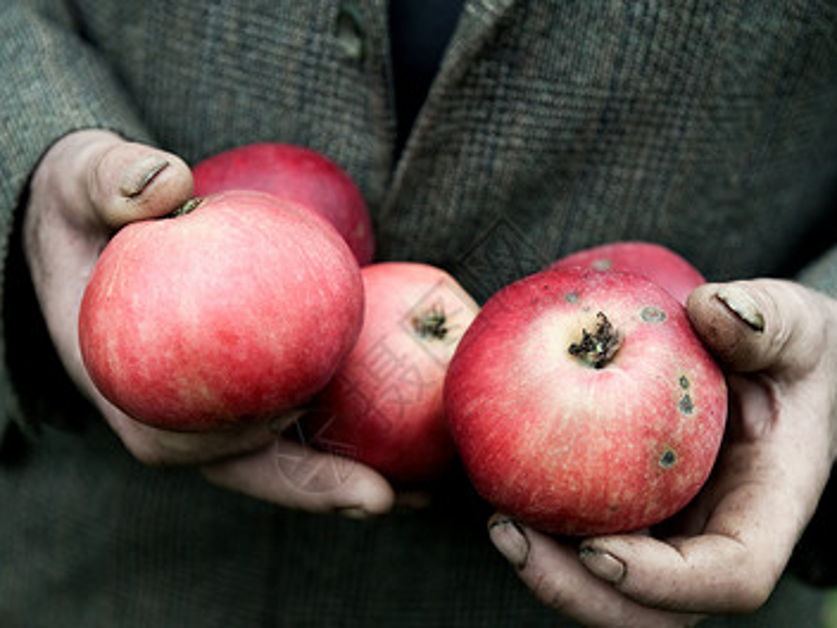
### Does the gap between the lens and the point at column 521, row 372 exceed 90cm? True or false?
false

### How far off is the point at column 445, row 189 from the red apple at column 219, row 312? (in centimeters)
11.0cm

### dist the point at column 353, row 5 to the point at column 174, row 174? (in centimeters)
9.0cm

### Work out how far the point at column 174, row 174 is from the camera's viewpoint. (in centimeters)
42.8cm

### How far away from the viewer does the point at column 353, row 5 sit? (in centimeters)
47.9cm

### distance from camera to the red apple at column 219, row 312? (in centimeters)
42.0cm

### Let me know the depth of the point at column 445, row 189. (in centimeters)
50.1cm

